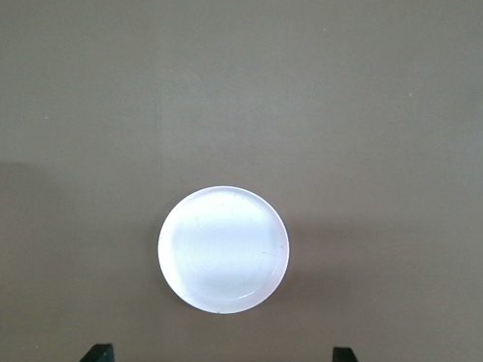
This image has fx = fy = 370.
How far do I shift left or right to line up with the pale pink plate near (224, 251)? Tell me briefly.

Close to 2.5 centimeters left.

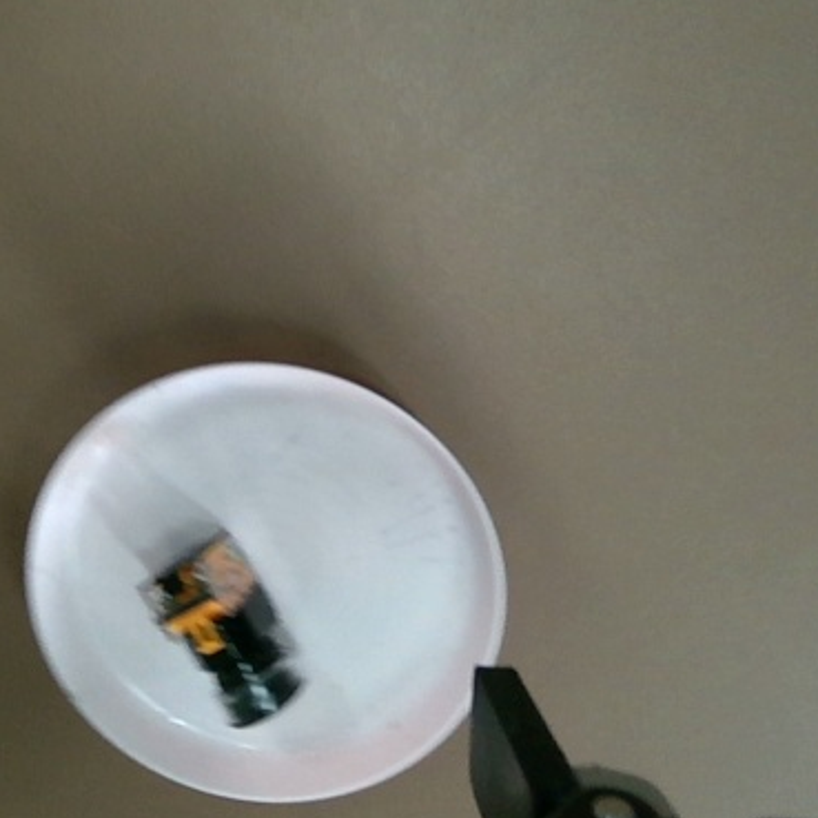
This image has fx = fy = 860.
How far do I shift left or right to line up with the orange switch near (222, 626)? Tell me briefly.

Close to 1.1 centimeters left.

